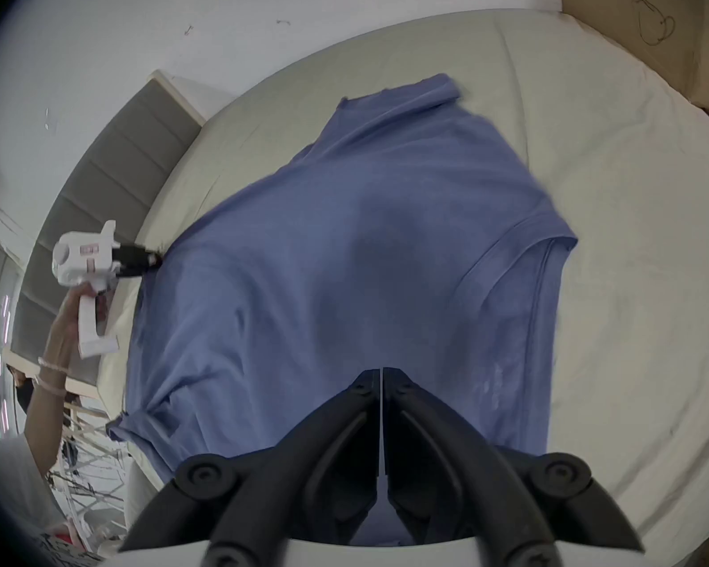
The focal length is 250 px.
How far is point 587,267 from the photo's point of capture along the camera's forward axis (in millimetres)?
121

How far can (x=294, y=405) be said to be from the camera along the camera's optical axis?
0.600 ft

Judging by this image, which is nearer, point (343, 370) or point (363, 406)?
point (363, 406)

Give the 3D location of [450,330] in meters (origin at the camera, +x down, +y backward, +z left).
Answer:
(0.031, -0.153, -0.061)

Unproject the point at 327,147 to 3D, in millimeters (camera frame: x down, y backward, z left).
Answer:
(-160, -270, 34)

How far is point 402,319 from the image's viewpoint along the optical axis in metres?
0.170

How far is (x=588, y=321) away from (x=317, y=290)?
20.2 centimetres

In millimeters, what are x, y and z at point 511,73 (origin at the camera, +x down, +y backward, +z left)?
(-284, -214, -206)

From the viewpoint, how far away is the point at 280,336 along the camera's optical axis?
8.25 inches

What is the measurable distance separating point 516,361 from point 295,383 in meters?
0.159

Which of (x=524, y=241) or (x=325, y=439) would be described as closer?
(x=325, y=439)

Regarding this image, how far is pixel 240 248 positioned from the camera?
0.277 m

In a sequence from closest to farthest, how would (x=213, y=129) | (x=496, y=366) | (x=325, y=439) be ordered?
(x=325, y=439) < (x=496, y=366) < (x=213, y=129)

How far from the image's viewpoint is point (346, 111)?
29.6cm

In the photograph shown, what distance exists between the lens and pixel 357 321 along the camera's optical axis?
183 mm

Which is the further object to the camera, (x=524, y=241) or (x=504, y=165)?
(x=504, y=165)

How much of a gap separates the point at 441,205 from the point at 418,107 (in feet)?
0.481

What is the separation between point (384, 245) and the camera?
0.193 meters

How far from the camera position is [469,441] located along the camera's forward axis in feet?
0.187

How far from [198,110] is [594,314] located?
1.401 m

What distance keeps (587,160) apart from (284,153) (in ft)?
1.230

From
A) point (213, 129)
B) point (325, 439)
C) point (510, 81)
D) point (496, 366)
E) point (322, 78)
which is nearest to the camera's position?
point (325, 439)

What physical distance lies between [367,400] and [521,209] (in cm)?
16.8
